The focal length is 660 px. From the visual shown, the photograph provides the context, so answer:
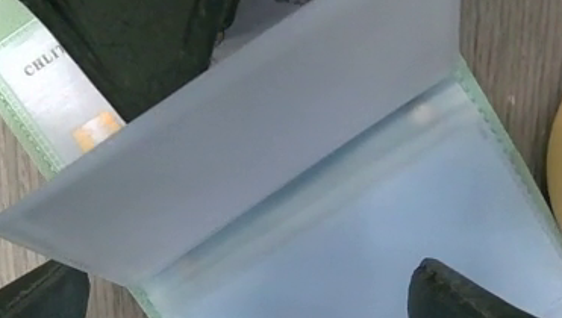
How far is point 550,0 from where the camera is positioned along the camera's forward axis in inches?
6.58

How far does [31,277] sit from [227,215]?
5.0cm

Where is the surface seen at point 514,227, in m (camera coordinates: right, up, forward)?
(0.061, -0.018, 0.172)

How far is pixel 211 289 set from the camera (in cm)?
16.7

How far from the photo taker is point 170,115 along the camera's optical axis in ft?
0.360

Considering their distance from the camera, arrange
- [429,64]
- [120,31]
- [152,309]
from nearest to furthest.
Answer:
[120,31]
[429,64]
[152,309]

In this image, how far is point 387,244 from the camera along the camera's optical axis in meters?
0.169

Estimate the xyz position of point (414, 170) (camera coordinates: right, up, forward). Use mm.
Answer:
(33, -3, 167)

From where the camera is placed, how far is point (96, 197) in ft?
0.381

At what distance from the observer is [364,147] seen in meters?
0.165

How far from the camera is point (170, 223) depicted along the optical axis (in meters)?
0.143

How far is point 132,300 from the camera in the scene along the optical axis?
17.2cm

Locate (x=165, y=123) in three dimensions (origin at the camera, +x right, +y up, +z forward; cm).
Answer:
(-2.0, 0.6, 11.1)

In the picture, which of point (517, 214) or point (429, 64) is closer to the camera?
point (429, 64)

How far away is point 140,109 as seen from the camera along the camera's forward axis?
114 mm

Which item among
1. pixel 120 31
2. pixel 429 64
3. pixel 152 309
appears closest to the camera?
pixel 120 31

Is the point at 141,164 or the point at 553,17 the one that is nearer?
the point at 141,164

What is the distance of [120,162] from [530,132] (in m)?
0.110

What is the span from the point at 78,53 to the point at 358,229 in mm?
88

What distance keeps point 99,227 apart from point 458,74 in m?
0.095

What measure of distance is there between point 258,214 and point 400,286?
0.137 feet

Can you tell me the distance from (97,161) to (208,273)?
65 millimetres
